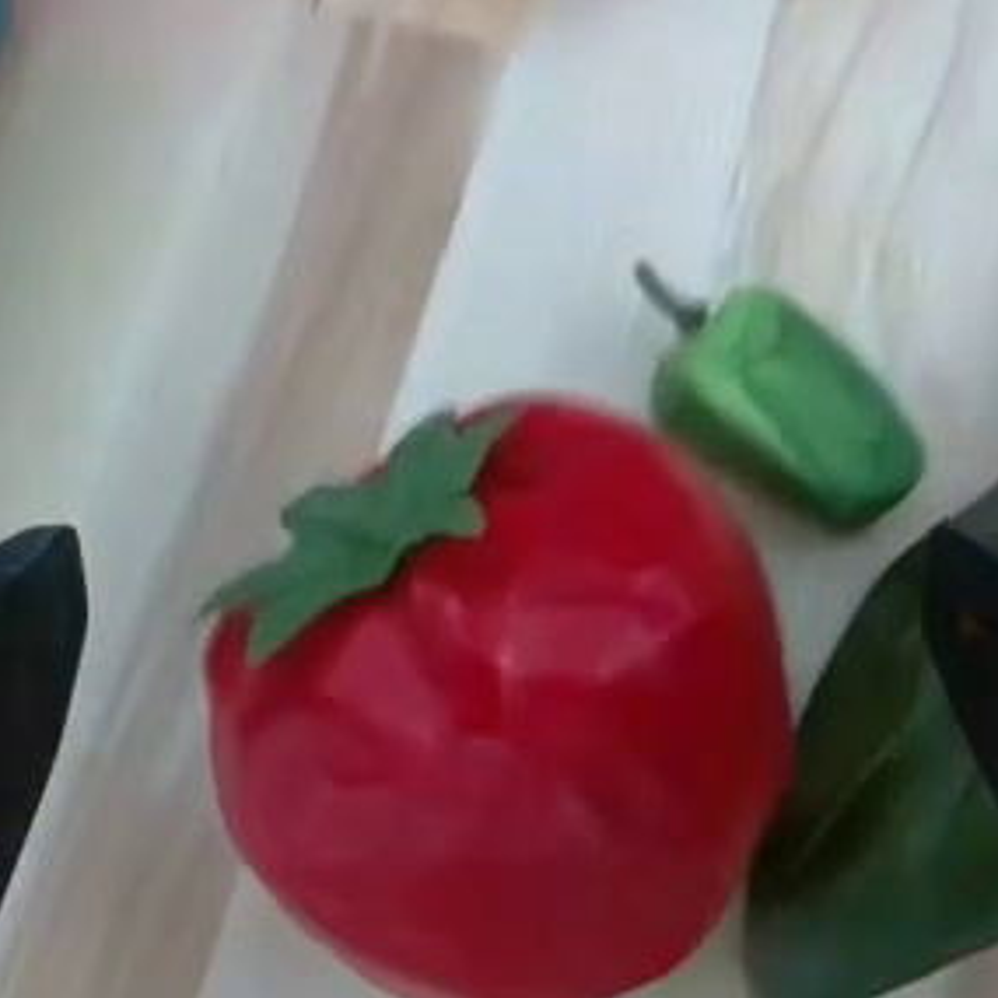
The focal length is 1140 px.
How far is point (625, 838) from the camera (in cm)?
11.0
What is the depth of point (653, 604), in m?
0.111
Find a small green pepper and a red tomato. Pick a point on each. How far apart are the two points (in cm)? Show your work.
Small green pepper: pixel (775, 404), depth: about 15.7 cm
Red tomato: pixel (502, 754), depth: about 10.6 cm
Offset in the image plane: about 5.3 cm
Depth offset = 15.7 - 10.6 = 5.1 cm
Total distance = sqrt(offset in the image plane^2 + depth offset^2) = sqrt(5.3^2 + 5.1^2) = 7.4 cm
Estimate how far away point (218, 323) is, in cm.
19.3
